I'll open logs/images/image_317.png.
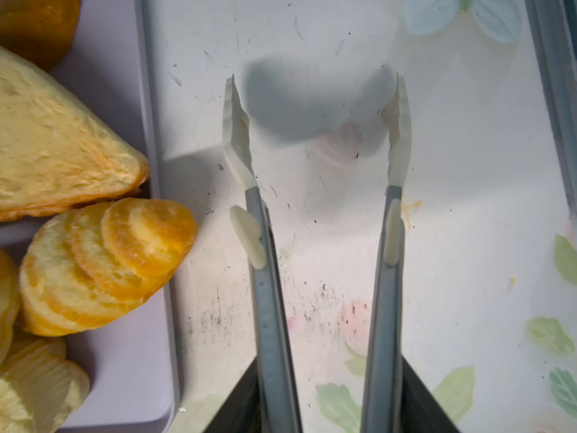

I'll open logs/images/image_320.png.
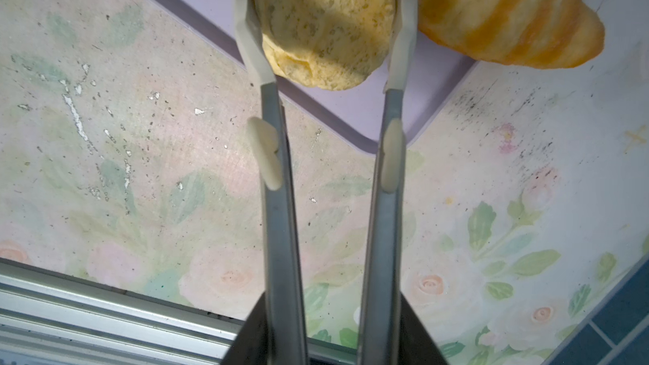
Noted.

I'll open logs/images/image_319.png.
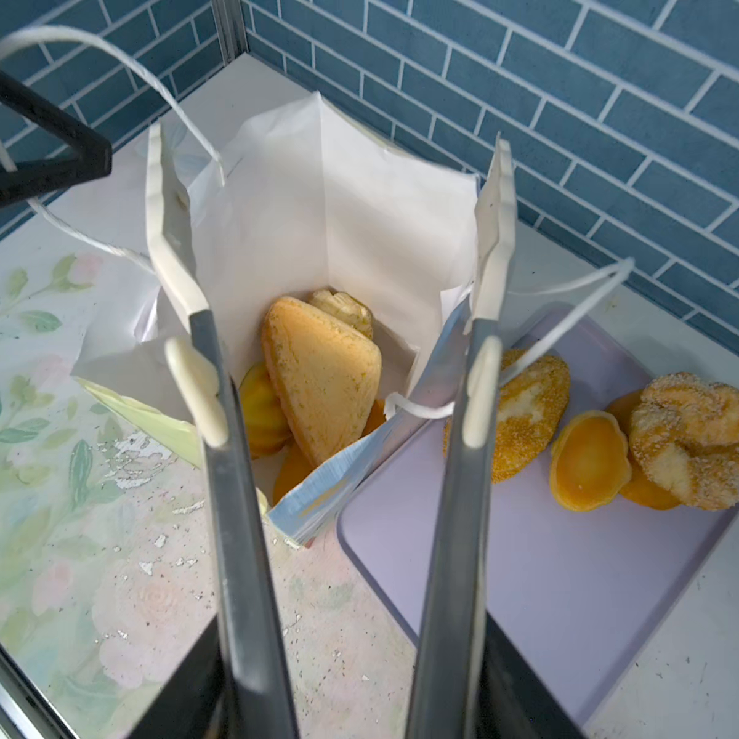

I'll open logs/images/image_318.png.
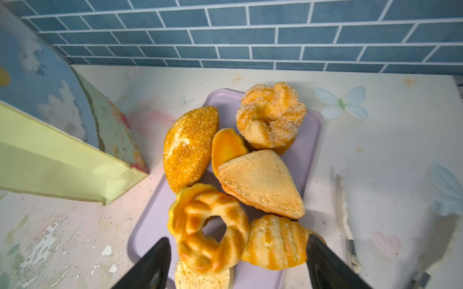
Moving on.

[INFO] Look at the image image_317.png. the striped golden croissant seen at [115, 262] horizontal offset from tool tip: Left: 0.11 metres
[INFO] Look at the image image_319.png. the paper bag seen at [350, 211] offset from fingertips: Right: 0.01 metres / up: 0.06 metres / forward: 0.25 metres
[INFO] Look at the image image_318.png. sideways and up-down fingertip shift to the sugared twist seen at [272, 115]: Right: 0.07 metres / up: 0.01 metres
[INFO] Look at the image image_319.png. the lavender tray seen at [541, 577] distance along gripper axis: 0.22 metres
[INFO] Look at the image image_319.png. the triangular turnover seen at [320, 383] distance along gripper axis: 0.23 metres
